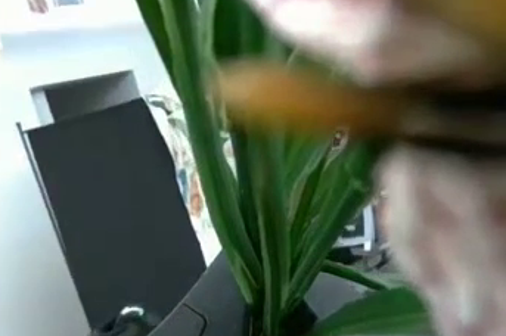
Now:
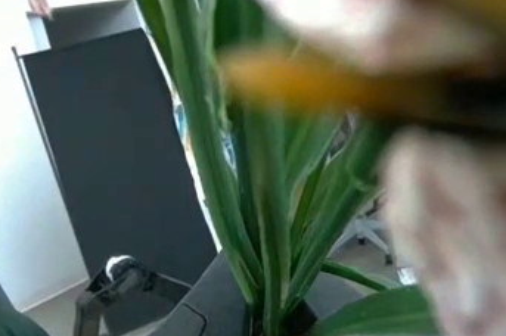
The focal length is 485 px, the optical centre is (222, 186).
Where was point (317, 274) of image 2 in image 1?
on the gripper
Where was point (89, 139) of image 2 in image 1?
[93, 207]
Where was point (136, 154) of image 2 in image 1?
[141, 219]
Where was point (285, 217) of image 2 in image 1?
moved
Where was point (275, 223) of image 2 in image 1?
moved
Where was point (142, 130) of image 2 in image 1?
[146, 195]
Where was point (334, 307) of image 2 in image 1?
on the gripper
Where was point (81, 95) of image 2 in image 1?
[85, 164]
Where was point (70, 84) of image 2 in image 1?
[73, 155]
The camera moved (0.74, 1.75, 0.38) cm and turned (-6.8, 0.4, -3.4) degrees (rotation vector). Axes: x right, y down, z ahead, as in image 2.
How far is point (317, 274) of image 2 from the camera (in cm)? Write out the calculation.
In image 1: it moves with the camera, so can't triangulate
Estimated depth: about 8.5 cm
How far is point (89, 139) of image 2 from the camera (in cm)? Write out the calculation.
In image 1: (93, 207)
Lens distortion: small
Without the rotation = (93, 207) rotated by (6.8, -0.4, 3.4) degrees = (90, 142)
Disparity in y = 142 - 139 = 3 px, too small to triangulate
Estimated depth: about 255.0 cm
